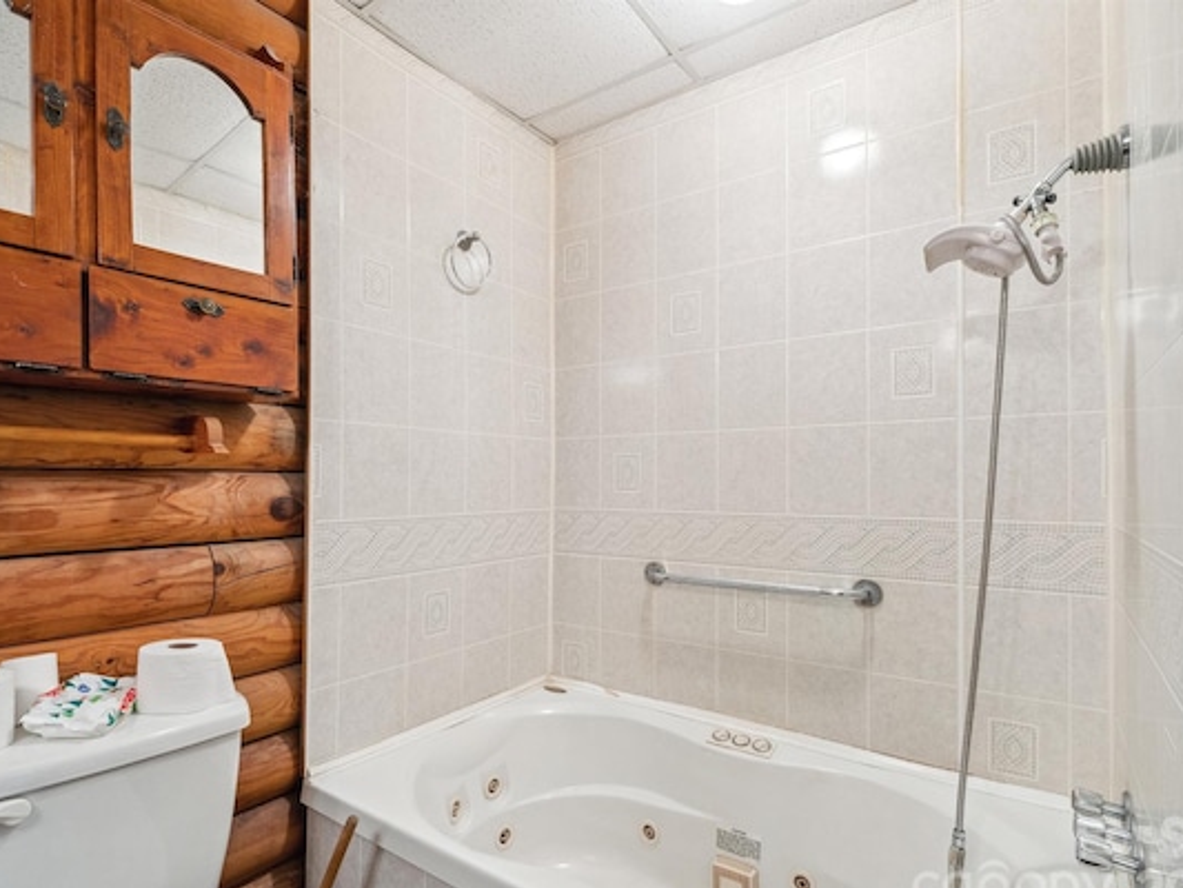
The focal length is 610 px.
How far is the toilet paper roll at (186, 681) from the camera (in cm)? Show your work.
Edge pixels: (135, 677), (233, 677)
Actual span: about 17.2 cm
Span in the image = 233 - 135 = 98 px
Distance from the camera = focal length * actual span / span in the image = 610 * 17.2 / 98 = 107.1 cm
